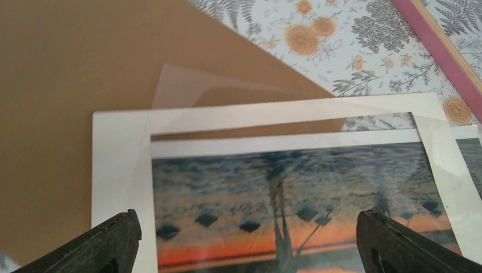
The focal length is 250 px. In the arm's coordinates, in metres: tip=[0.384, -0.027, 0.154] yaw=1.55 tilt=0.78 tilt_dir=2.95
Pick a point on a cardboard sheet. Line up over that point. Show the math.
Cardboard sheet: pixel (87, 49)
Spot straight below the gripper: (222, 222)
Offset right in the image ≈ -0.148 m
Offset up in the image ≈ 0.175 m
Image right, in the arm's axes = (cos(yaw), sin(yaw)) = (cos(1.55), sin(1.55)) = (0.021, 1.000)
Image up, in the arm's axes = (-sin(yaw), cos(yaw)) = (-1.000, 0.021)
Move = offset right × image right + offset up × image up = -0.148 × (0.021, 1.000) + 0.175 × (-1.000, 0.021) = (-0.178, -0.144) m
Target = tip + move = (0.384, -0.027) + (-0.178, -0.144) = (0.206, -0.171) m
Length of the move = √((-0.178)² + (-0.144)²) = 0.229 m
Already lined up (within 0.02 m)? 0.229 ≥ 0.02, so no
